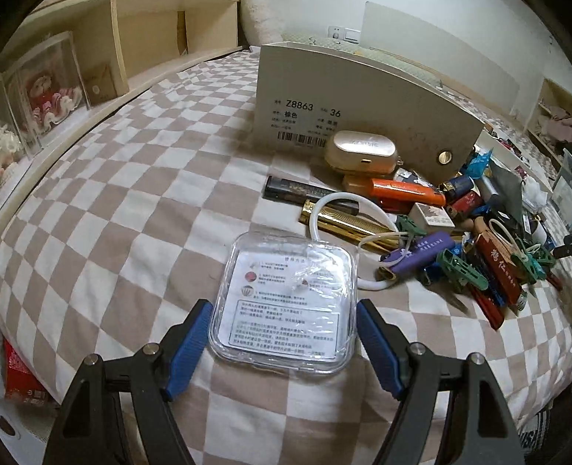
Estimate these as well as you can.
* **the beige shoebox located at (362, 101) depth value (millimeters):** 186
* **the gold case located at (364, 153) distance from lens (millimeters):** 189
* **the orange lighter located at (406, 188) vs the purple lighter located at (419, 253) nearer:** purple lighter
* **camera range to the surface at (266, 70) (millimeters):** 174
